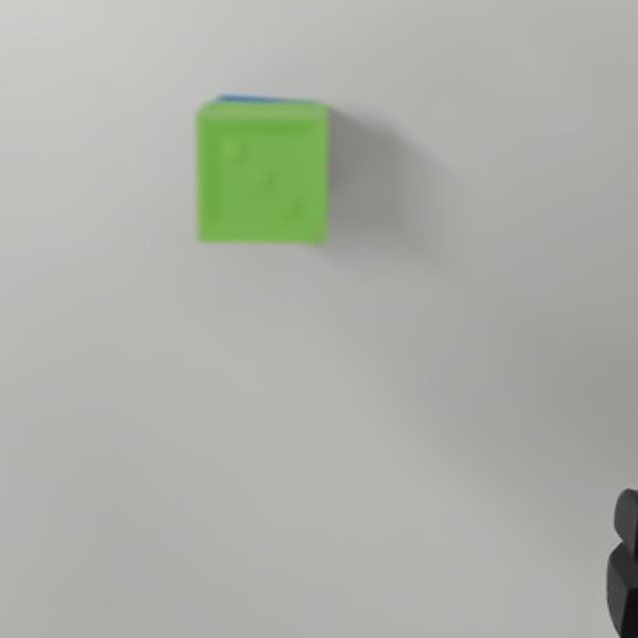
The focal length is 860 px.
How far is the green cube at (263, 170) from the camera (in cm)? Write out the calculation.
Physical span ≈ 5.2 cm
Endpoints: (198, 170), (325, 170)
Span in pixels = 325 - 198 = 127 px
Distance = focal length · physical span / span in pixels = 860 · 5.2 / 127 = 35.2 cm
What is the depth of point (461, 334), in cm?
48.0
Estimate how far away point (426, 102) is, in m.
0.447
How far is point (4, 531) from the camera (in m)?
0.510
